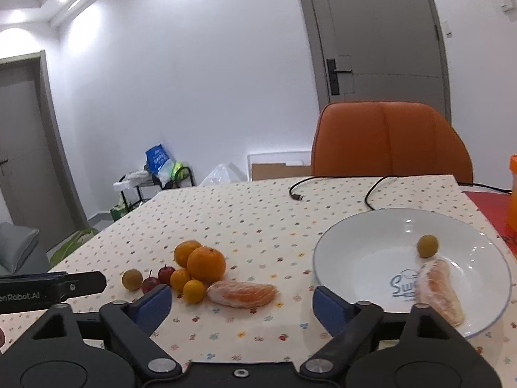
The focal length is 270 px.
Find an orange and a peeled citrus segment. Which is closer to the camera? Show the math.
Orange: pixel (182, 252), depth ≈ 31.8 cm
Peeled citrus segment: pixel (224, 292), depth ≈ 25.5 cm
Depths: 25.5 < 31.8
Closer to the camera: peeled citrus segment
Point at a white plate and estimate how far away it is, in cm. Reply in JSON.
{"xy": [366, 258], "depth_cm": 27.3}
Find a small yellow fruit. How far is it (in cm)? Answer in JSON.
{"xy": [194, 290], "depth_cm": 26.8}
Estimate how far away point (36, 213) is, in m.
2.114
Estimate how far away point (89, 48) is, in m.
1.831
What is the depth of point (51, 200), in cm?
229.7
